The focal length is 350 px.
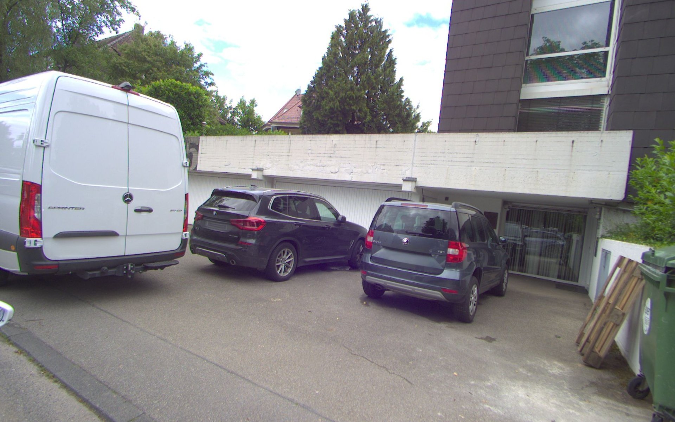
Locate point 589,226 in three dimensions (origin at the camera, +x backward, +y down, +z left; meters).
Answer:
(-9.36, 0.16, -6.76)

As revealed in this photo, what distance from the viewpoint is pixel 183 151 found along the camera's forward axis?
200 inches

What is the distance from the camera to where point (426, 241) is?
15.9 feet

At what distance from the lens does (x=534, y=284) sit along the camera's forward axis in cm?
883

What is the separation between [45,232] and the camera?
12.2 ft

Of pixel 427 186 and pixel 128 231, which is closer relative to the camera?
pixel 128 231

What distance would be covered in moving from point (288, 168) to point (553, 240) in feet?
26.9

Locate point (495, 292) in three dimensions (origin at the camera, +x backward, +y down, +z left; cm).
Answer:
(-709, 142, -320)

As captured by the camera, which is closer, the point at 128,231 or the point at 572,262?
the point at 128,231

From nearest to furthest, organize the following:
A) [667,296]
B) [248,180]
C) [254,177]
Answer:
[667,296]
[254,177]
[248,180]

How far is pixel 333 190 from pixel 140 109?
22.8 ft

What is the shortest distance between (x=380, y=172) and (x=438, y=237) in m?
4.93

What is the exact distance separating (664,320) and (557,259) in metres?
8.36

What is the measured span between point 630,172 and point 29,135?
9.71 metres

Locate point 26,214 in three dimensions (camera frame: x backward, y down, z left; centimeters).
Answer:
(-367, -6, 331)

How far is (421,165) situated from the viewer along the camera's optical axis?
29.2 ft

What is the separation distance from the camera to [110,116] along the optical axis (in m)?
4.18

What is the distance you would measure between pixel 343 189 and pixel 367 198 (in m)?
0.88

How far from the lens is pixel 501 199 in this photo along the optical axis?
10.0 meters

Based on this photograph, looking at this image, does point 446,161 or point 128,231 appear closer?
point 128,231

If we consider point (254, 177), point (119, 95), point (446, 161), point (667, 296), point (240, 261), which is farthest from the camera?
point (254, 177)

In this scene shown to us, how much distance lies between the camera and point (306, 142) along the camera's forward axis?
1084 centimetres

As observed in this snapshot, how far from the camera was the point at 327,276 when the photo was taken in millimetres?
7310
